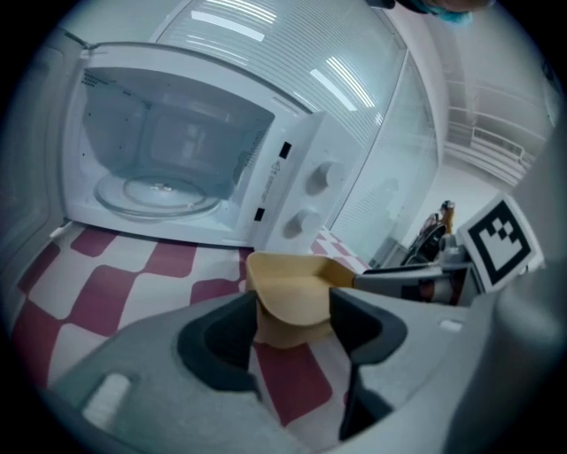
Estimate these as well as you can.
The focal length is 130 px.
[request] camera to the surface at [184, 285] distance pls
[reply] About 5.4 inches
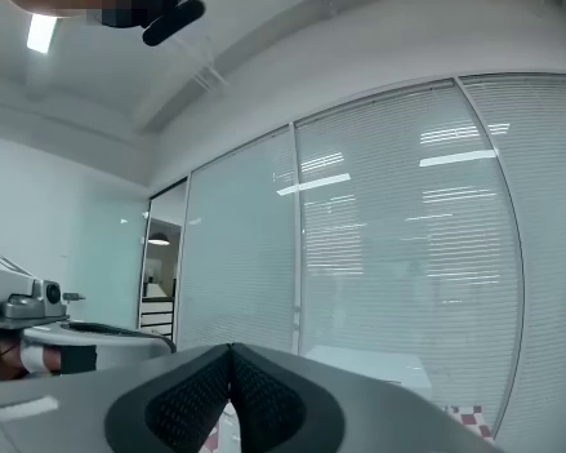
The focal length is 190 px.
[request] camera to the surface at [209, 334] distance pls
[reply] About 49.0 inches
